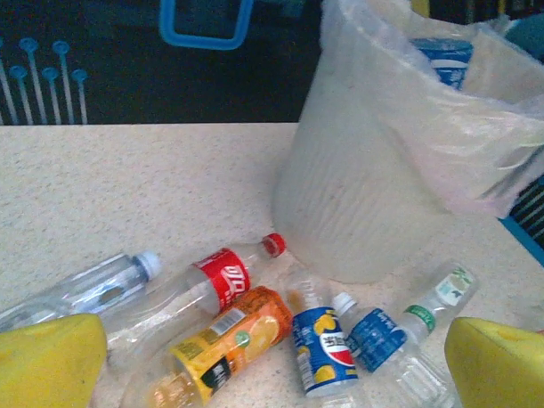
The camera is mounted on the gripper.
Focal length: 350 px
Q1. Now determine: the surface at (146,368) or the surface at (42,372), which is farther from the camera?
A1. the surface at (146,368)

Q2. Camera-to-surface at (485,230) range, in cm? A rough figure will do. Say it as you would aloud.
A2. sixty-eight centimetres

Q3. Which object, the surface at (372,395) or the surface at (105,66), has more distance to the camera?
A3. the surface at (105,66)

Q4. How far is the surface at (376,342) from where the picture was taken, in cm? A rough figure will do. Say it as you would aloud.
A4. thirty-eight centimetres

